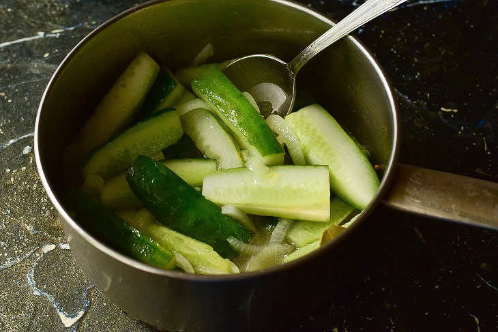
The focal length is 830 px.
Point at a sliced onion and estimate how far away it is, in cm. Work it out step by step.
Location: (288, 136)
Edges: (271, 114), (304, 163)
Size in pixels = sqrt((304 - 271)^2 + (163 - 114)^2) = 59 px
True size: about 3.4 cm
Distance from the camera = focal length * true size / size in pixels = 830 * 3.4 / 59 = 47.8 cm
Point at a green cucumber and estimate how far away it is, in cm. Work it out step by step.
Location: (273, 191)
Edges: (202, 186), (329, 194)
Size in pixels = sqrt((329 - 202)^2 + (194 - 186)^2) = 127 px
True size: about 6.7 cm
Distance from the camera = focal length * true size / size in pixels = 830 * 6.7 / 127 = 43.8 cm
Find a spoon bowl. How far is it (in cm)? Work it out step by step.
Location: (265, 74)
Edges: (233, 61), (295, 96)
Size in pixels = sqrt((295 - 233)^2 + (96 - 61)^2) = 71 px
True size: about 4.3 cm
Distance from the camera = focal length * true size / size in pixels = 830 * 4.3 / 71 = 50.3 cm
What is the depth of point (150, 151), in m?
0.460
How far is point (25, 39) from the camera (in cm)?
55.2
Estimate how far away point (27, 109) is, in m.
0.514
